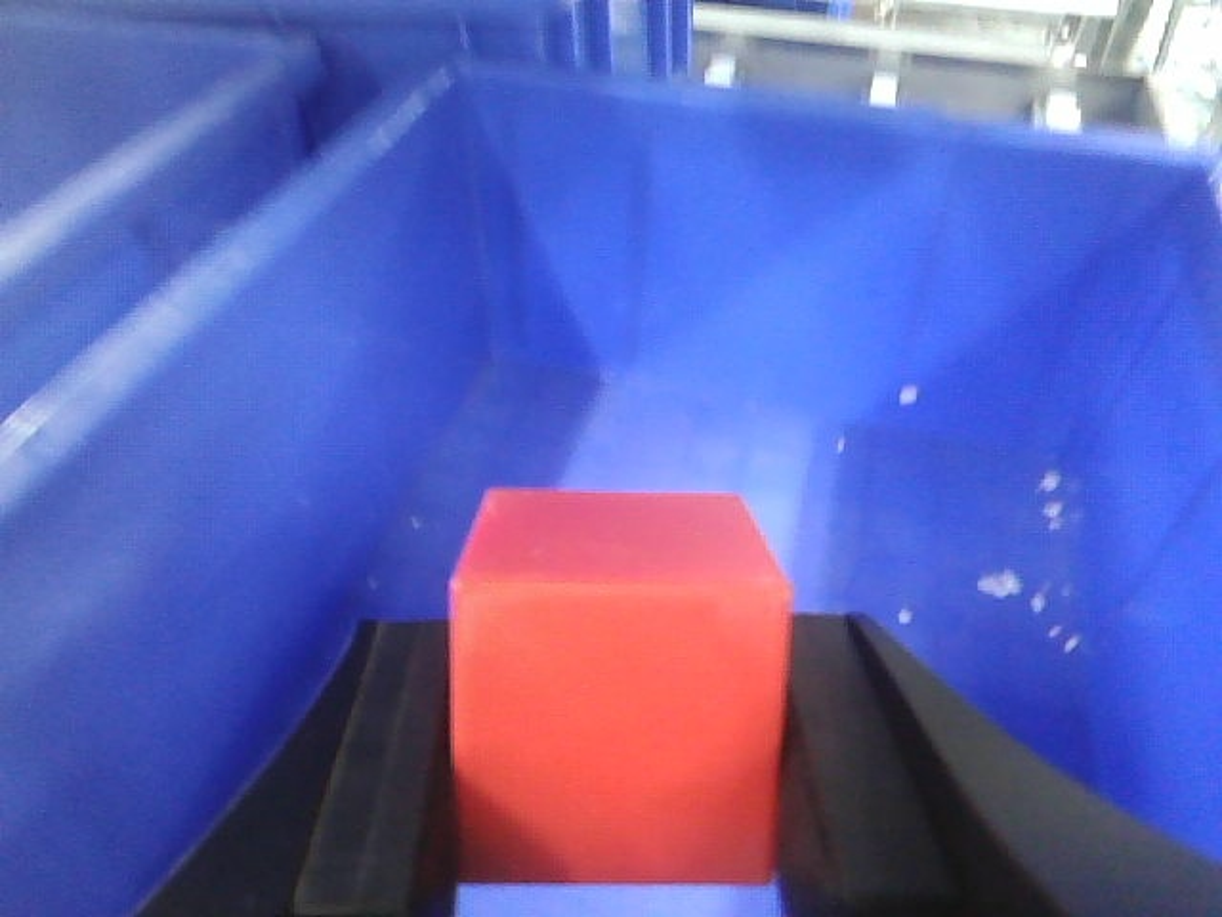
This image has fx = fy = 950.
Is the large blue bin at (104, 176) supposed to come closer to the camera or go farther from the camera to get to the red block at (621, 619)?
Closer

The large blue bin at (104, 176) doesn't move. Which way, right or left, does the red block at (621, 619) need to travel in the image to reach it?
Left

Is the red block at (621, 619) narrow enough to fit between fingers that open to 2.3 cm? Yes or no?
No

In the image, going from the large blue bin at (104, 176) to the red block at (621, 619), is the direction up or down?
Down

